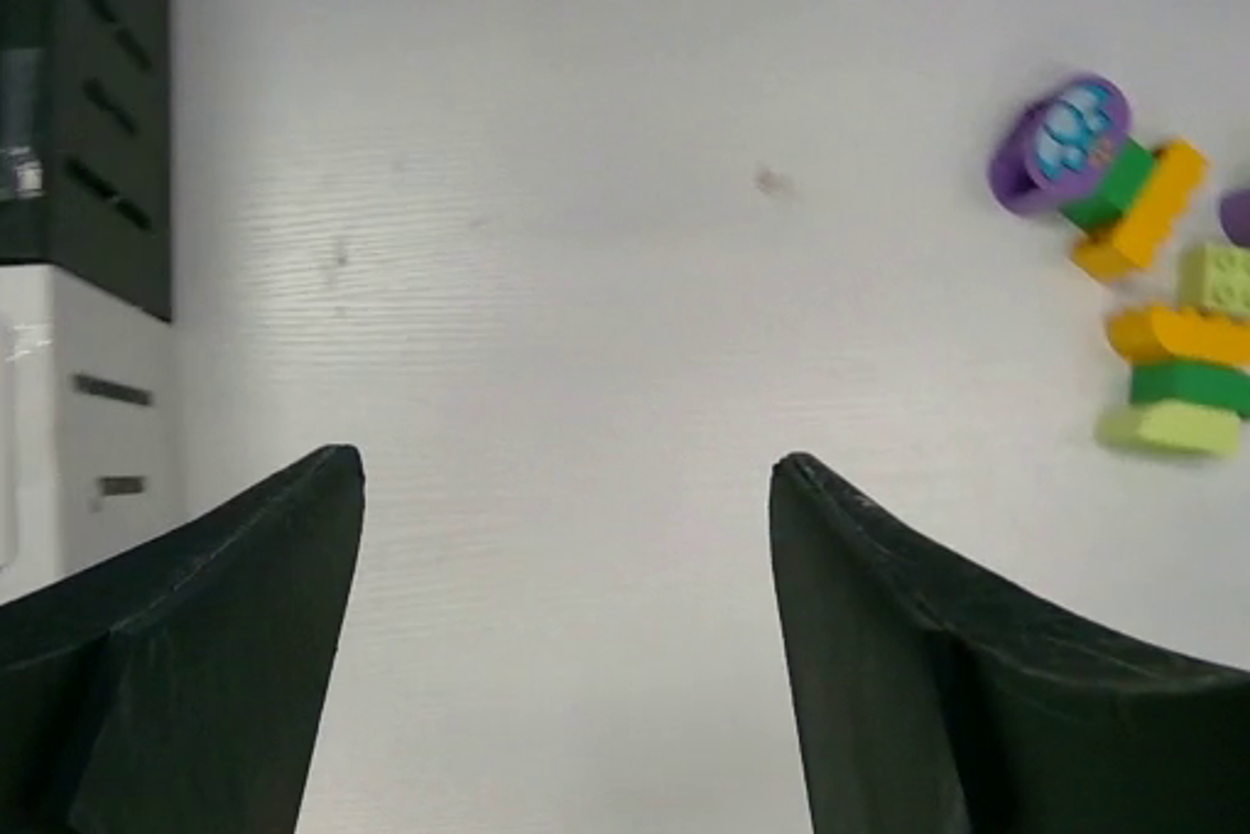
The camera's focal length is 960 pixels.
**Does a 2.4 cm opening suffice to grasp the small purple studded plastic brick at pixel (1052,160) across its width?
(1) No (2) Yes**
1

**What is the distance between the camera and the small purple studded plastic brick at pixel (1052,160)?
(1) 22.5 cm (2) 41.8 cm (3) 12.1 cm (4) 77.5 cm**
2

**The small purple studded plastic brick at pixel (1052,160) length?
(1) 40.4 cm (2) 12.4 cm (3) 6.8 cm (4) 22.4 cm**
3

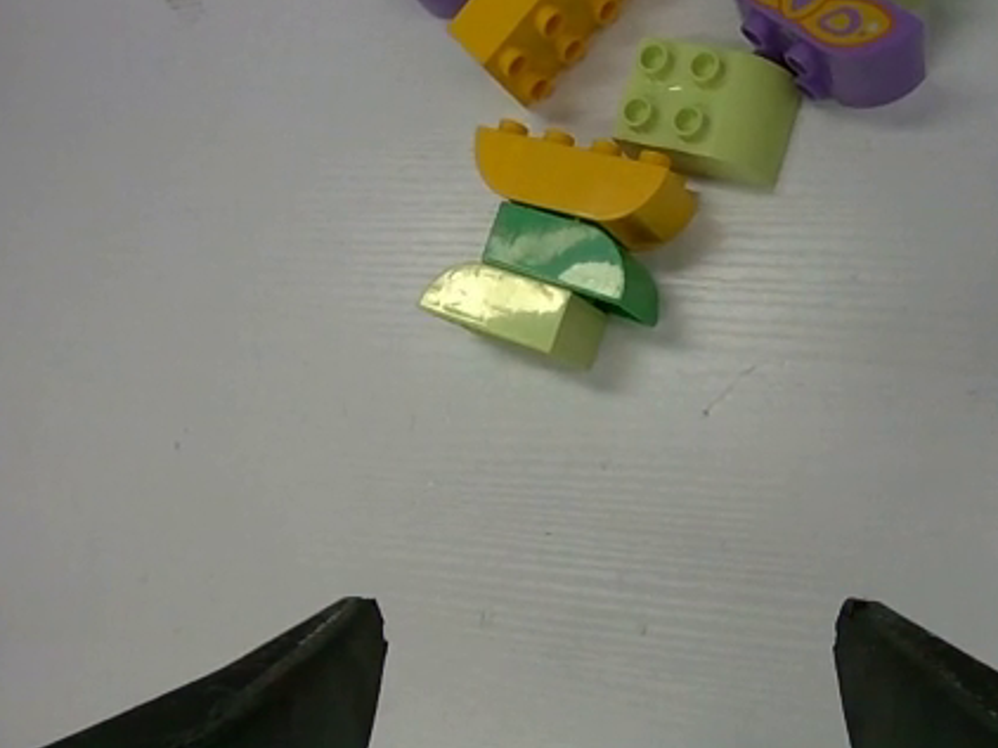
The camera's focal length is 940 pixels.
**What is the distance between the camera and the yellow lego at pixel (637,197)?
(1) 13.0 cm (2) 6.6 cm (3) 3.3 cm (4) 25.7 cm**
4

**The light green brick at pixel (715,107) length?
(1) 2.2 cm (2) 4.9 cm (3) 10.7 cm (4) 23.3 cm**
2

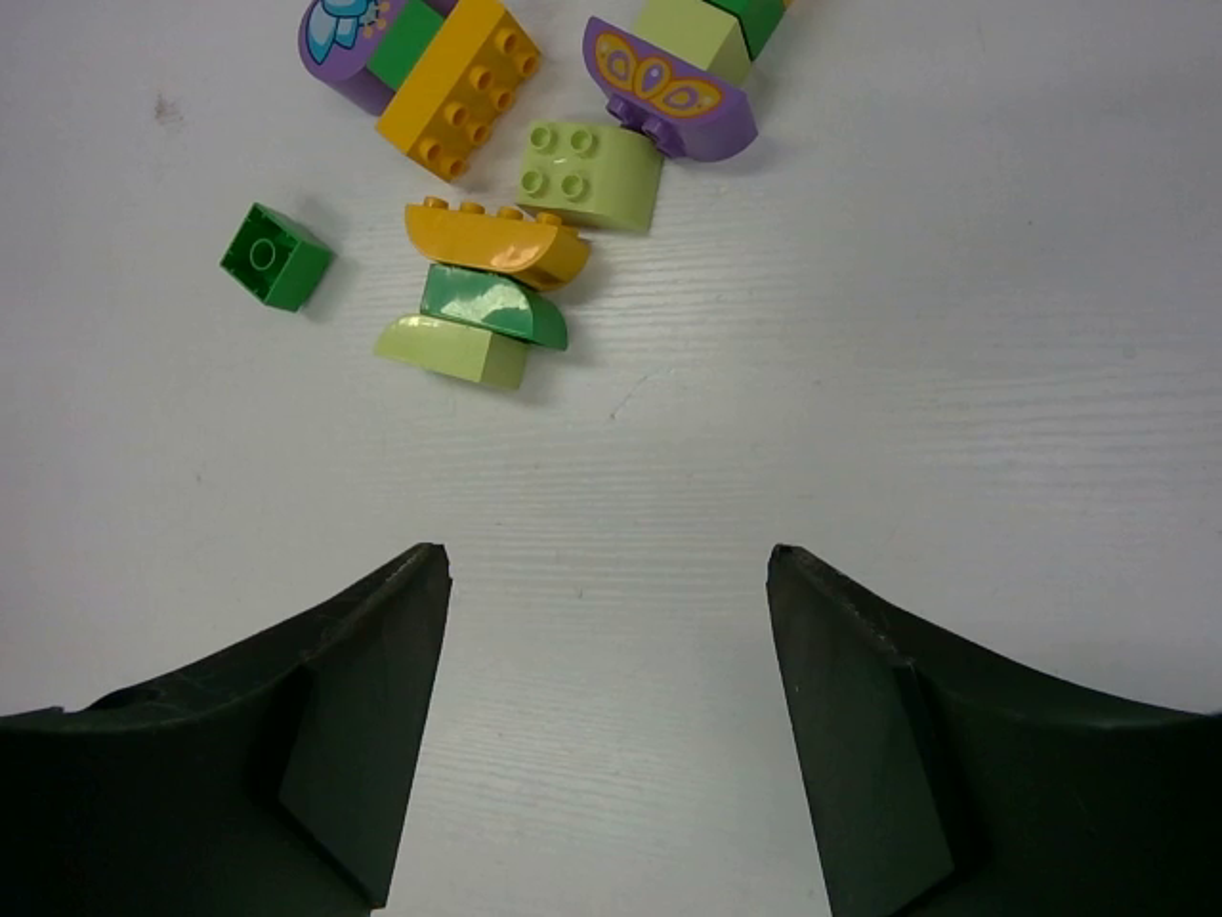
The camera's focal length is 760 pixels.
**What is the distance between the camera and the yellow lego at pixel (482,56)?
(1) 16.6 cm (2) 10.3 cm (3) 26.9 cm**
3

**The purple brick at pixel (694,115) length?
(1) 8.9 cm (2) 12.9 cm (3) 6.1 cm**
3

